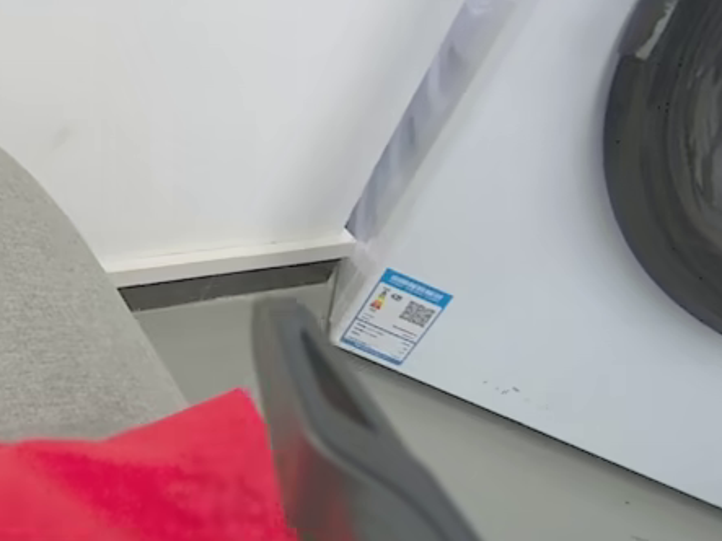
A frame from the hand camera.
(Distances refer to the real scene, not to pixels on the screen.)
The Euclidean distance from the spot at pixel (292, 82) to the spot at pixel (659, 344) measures 45 centimeters.
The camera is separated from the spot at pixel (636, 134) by 73 centimeters.
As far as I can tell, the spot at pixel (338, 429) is 9 centimeters from the camera.
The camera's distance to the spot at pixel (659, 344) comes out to 90 centimeters.
